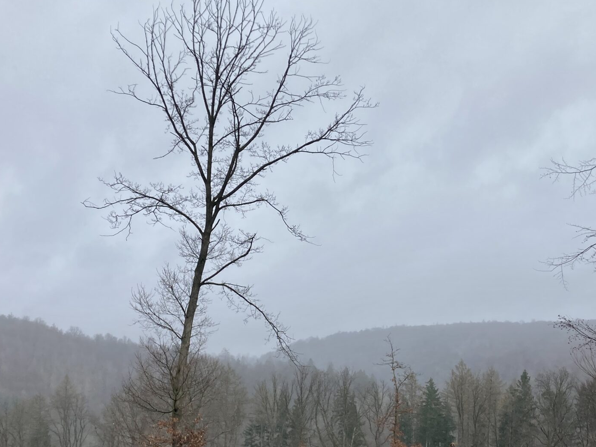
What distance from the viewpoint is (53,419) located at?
69.3 m

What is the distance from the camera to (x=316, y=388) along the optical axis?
59424 mm

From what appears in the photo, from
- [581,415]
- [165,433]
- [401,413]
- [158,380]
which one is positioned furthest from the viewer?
[581,415]

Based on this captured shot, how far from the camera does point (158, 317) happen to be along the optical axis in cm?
1636

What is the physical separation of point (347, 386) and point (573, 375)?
19.6 m

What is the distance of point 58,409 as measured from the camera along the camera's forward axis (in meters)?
65.2

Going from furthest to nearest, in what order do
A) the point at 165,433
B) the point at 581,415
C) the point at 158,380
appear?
the point at 581,415, the point at 158,380, the point at 165,433

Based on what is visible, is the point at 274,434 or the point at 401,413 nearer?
the point at 401,413

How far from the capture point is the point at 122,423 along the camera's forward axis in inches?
1698

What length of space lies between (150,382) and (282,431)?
39.3 metres

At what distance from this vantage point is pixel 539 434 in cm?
5211

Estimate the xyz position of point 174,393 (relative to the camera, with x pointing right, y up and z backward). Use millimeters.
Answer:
(-2527, -3519, -12576)

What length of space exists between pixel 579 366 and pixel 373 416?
57.7 meters

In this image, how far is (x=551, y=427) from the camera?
44.0m

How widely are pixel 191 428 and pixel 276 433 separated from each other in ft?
155

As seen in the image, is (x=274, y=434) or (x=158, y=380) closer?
(x=158, y=380)

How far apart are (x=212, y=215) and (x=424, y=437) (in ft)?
158

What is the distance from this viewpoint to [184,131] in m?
14.3

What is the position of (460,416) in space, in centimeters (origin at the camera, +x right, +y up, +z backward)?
(1490, -1767, -5356)

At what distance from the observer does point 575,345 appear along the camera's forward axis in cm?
830

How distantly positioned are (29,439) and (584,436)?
5158 cm

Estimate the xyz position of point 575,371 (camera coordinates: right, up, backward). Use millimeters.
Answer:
(34571, -18504, -72403)

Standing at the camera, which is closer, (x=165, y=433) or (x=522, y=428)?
(x=165, y=433)
